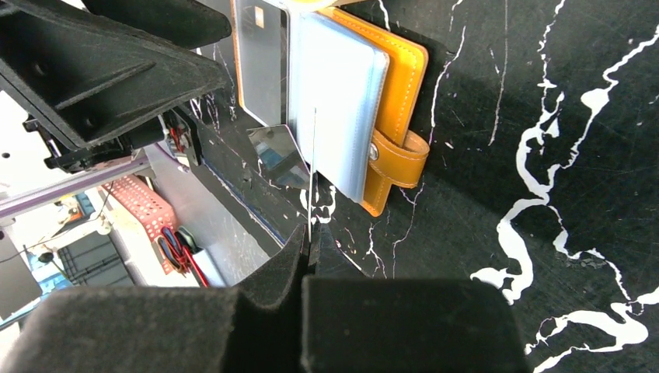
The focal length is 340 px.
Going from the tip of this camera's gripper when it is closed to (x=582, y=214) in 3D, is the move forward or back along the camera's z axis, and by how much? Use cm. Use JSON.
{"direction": "back", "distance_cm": 2.5}

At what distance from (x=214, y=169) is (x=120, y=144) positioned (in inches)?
4.92

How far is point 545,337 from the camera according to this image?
160 millimetres

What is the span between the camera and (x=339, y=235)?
266 millimetres

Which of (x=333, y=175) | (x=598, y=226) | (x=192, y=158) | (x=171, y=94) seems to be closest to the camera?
(x=598, y=226)

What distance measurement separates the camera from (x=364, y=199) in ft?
0.669

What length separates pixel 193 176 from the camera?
0.528 m

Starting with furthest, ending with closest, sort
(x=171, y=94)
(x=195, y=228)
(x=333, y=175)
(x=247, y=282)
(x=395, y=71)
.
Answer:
(x=195, y=228), (x=333, y=175), (x=171, y=94), (x=395, y=71), (x=247, y=282)

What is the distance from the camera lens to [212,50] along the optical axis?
0.964 feet

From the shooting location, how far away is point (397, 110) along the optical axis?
0.514 feet

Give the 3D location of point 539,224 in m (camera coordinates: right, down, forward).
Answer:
(0.087, 0.014, 0.138)

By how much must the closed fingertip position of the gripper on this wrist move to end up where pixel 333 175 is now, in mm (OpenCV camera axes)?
(10, -27, 58)

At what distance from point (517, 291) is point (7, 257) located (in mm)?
1204

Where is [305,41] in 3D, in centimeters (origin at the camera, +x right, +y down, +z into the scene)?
(-1.3, -7.8, 17.7)

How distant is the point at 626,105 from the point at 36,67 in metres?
0.230

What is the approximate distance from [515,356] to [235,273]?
619 millimetres

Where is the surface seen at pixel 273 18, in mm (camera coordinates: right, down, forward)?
(-32, -99, 192)

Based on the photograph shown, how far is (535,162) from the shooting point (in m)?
0.129

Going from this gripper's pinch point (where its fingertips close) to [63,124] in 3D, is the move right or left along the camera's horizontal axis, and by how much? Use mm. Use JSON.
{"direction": "left", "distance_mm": 122}

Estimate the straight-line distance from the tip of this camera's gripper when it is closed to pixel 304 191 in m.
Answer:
0.129

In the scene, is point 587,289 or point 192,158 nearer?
point 587,289

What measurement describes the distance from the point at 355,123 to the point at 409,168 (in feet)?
0.116

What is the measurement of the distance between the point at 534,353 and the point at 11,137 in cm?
51.5

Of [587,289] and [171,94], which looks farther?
[171,94]

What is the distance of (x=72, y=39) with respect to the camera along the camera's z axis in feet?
0.490

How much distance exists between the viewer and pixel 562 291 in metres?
0.143

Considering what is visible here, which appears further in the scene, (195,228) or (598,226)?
(195,228)
